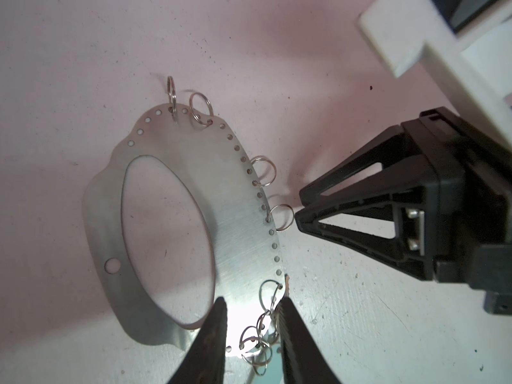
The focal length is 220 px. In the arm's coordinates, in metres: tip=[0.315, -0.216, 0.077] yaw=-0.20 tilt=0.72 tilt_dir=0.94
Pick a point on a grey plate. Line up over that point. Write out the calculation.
Grey plate: at (194, 150)
Going straight down, the gripper lands at: (219, 280)
Error right in the image ≈ -0.021 m
Error up in the image ≈ 0.090 m
Image right, in the arm's axes = (cos(yaw), sin(yaw)) = (cos(-0.20), sin(-0.20)) = (0.980, -0.199)
Image up, in the arm's axes = (-sin(yaw), cos(yaw)) = (0.199, 0.980)
Move = error right × image right + error up × image up = -0.021 × (0.980, -0.199) + 0.090 × (0.199, 0.980) = (-0.003, 0.092) m
Goal = tip + move = (0.315, -0.216) + (-0.003, 0.092) = (0.312, -0.124) m
Length of the move = √((-0.003)² + 0.092²) = 0.092 m
Lined up to begin with (within 0.02 m)? 0.092 ≥ 0.02, so no
